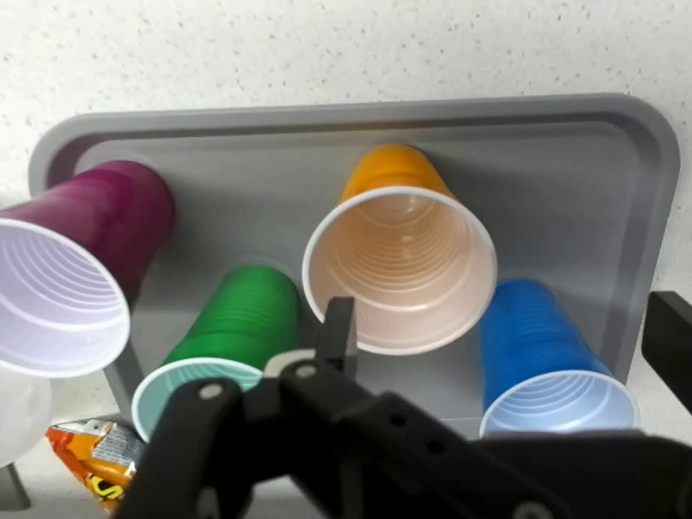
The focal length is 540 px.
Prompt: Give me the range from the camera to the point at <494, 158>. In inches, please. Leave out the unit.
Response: 13.6

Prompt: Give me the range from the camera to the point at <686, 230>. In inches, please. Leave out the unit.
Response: 14.4

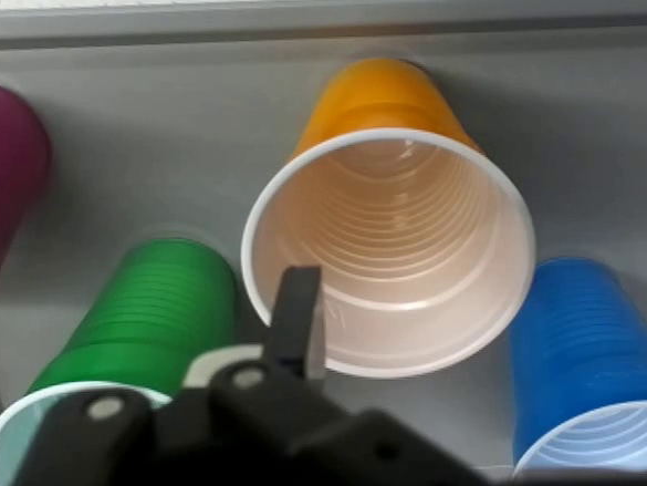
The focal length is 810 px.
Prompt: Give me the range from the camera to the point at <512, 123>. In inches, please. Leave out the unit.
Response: 14.0

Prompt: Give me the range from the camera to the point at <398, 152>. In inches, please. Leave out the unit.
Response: 14.2

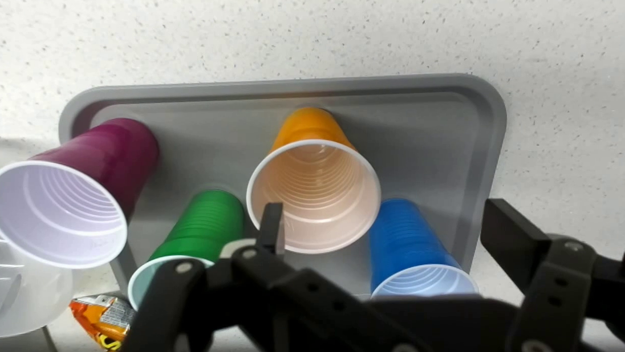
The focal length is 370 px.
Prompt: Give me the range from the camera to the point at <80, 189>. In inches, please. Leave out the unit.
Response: 12.3

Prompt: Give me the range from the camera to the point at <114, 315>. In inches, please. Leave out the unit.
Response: 16.7

